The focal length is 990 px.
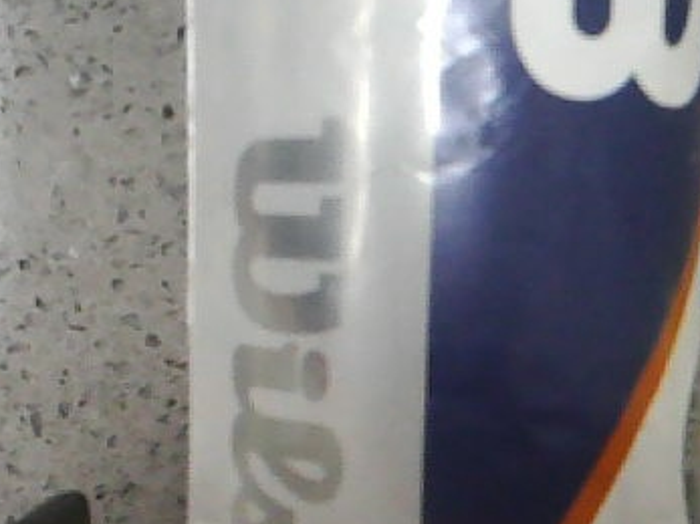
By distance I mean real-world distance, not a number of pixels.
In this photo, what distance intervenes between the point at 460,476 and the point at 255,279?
31mm

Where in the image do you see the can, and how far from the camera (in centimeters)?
(440, 327), 10.5 centimeters

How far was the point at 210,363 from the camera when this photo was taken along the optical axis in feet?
0.386

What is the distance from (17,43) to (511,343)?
0.333ft

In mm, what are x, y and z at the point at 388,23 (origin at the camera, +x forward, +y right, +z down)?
(102, 4, -24)

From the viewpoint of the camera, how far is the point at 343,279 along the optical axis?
0.106 m

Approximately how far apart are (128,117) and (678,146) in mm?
94

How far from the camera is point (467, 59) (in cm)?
10.2

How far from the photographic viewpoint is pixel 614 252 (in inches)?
4.27

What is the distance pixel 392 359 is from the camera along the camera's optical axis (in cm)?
10.6

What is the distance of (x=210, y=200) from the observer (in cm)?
11.6

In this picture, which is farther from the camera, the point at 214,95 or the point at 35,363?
the point at 35,363

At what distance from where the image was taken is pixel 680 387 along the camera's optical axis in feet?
0.384

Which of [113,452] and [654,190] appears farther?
[113,452]

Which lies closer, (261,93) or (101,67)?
(261,93)

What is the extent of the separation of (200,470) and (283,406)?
0.018 metres

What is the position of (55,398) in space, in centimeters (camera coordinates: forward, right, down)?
(16.9, -4.9, 2.3)

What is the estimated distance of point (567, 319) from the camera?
0.107m
